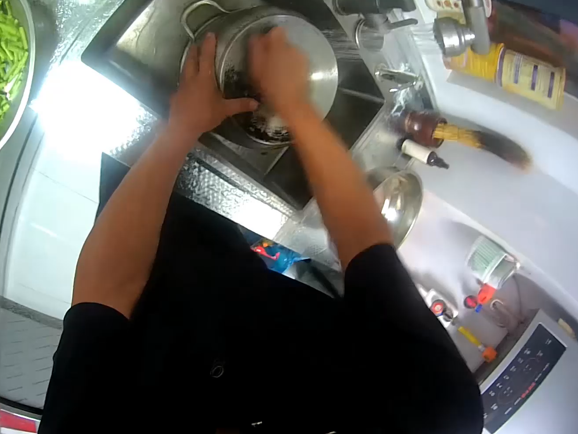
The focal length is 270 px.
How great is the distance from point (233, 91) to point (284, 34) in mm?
123

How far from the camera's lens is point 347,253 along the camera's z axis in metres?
0.357

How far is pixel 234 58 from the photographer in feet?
1.186

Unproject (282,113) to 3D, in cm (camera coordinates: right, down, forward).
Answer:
(-0.9, -15.4, 38.3)

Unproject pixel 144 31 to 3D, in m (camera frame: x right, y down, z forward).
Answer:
(-0.286, -0.366, 0.387)

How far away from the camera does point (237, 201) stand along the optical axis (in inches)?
20.66

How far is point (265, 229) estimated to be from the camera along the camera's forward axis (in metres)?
0.605

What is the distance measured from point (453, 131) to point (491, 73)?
0.701 feet

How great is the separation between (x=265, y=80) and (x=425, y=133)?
1.623 feet

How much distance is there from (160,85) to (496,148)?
835mm

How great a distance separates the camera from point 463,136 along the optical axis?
595mm

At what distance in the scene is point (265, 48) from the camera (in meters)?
0.341

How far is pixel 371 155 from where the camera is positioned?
0.690 meters

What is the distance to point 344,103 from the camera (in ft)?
2.968

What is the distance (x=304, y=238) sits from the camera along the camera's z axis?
0.707m

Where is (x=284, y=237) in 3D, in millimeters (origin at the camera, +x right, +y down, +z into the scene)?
(-11, 50, 658)
